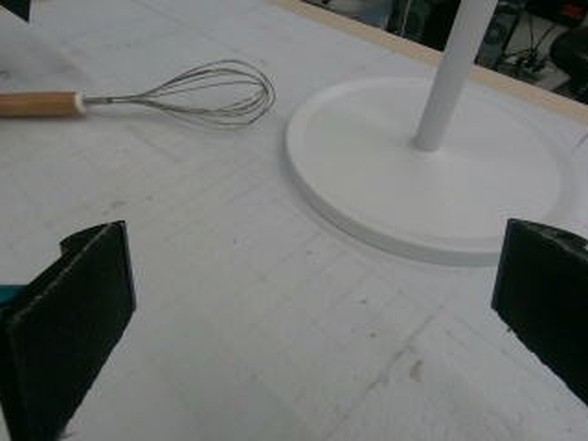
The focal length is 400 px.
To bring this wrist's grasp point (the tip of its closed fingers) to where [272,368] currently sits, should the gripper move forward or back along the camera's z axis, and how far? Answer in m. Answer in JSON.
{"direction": "forward", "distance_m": 0.071}

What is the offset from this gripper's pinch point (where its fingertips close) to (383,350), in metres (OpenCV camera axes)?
(0.040, 0.056, 0.081)

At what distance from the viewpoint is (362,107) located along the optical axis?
330 millimetres

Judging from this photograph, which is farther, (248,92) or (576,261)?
(248,92)

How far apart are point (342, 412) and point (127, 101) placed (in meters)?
0.283

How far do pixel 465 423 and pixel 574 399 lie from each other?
0.053 metres

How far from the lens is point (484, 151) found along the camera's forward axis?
0.974 ft

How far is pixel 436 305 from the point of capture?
0.700 ft

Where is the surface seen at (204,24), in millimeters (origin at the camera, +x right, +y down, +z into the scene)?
(-107, -235, 472)

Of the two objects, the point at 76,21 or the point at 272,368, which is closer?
the point at 272,368

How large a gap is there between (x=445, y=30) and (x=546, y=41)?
916mm

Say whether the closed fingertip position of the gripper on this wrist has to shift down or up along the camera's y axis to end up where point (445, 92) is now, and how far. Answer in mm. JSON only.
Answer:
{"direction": "up", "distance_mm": 89}

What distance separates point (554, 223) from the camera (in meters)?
0.246

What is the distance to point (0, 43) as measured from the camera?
410mm

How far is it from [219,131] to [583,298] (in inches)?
10.92

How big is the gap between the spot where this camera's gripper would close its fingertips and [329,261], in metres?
0.120

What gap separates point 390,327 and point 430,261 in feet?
0.171

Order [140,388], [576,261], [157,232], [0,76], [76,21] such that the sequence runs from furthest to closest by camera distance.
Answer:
[76,21]
[0,76]
[157,232]
[140,388]
[576,261]

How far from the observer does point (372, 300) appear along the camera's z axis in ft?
0.699

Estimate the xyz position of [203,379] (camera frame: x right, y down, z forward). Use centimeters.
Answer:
(-4.1, 7.2, 17.7)

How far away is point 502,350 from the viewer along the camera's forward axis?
7.80 inches

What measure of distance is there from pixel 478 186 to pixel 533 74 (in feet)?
6.248

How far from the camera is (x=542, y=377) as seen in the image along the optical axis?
0.623ft

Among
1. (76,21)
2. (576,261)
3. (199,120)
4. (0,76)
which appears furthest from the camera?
(76,21)

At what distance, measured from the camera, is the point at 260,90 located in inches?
14.35

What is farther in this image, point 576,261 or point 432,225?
point 432,225

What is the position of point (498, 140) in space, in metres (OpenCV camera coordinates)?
(0.153, -0.060, 0.309)
